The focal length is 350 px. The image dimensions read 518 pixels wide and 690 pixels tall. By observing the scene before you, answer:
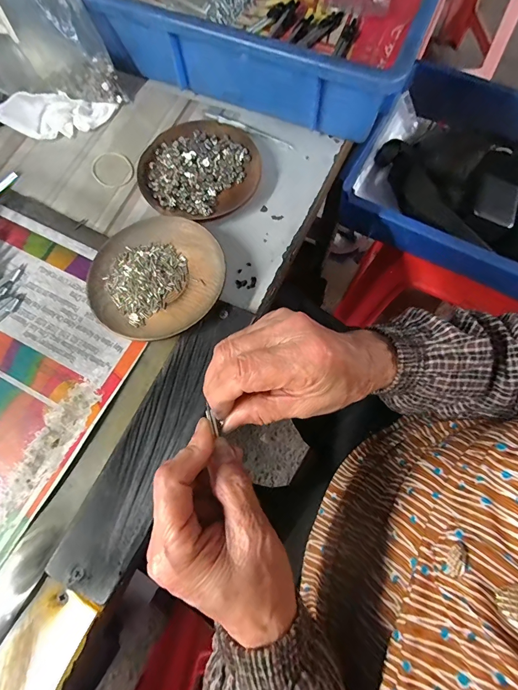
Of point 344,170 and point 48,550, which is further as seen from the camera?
point 344,170

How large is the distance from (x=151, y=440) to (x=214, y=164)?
264 mm

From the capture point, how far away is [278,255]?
1.041ft

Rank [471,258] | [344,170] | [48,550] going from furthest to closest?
1. [344,170]
2. [471,258]
3. [48,550]

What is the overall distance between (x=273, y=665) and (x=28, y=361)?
27.3 centimetres

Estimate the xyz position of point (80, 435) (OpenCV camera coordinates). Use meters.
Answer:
(-0.137, 0.069, 0.265)

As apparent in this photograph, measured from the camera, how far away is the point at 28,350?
290mm

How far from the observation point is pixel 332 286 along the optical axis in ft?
3.548

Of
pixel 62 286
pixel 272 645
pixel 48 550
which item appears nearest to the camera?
pixel 272 645

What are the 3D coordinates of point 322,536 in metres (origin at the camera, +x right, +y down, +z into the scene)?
(0.060, 0.182, 0.329)

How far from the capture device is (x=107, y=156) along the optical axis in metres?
0.355

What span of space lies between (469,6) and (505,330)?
1.648m

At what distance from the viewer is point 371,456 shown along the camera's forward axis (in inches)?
13.18

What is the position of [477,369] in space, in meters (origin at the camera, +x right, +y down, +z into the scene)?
(0.164, 0.018, 0.259)

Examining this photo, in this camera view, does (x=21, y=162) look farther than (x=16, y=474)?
Yes

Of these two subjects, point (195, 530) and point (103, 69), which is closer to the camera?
point (195, 530)

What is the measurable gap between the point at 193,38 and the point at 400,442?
0.424 meters

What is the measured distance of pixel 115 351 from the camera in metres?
0.288

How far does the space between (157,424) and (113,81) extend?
1.189 feet

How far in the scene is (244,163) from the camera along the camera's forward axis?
13.28 inches

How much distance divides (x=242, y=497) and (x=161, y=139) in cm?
33.4

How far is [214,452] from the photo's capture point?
0.673 feet

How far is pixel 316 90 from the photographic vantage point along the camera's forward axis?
311 millimetres
